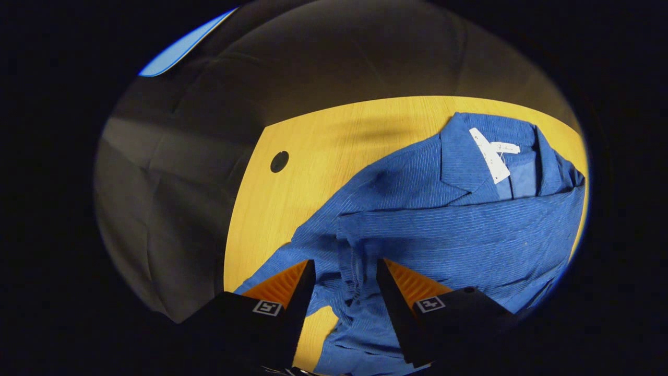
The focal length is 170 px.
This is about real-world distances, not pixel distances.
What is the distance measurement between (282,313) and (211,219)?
694 millimetres

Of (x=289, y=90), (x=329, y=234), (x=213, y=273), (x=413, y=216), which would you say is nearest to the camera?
(x=413, y=216)

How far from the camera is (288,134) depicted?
0.367 meters

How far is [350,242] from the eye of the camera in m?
0.200

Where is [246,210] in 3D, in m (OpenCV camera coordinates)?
(-0.214, 0.051, 0.360)

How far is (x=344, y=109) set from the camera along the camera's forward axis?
0.305 metres

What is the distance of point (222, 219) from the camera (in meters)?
0.592

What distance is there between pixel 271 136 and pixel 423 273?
18.27 inches

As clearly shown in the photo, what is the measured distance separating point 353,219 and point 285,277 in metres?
0.127

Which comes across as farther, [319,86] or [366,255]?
[319,86]

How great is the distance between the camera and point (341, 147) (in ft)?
0.916

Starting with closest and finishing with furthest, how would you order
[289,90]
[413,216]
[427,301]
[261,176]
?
[427,301] → [413,216] → [289,90] → [261,176]

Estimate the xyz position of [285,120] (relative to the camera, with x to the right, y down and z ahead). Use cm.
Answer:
(-13.4, -21.6, 39.4)

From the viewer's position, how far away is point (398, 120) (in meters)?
0.242

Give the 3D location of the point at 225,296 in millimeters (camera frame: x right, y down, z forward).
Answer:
(-63, 68, 61)

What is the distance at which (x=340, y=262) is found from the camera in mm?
197

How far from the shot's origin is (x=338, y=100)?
29.4 cm

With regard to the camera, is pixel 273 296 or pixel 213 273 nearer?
pixel 273 296

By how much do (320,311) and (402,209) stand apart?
21.6cm

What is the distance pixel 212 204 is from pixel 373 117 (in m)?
0.648

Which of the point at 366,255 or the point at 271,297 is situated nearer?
the point at 271,297

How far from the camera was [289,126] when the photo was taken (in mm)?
375

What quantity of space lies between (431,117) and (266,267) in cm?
41.8
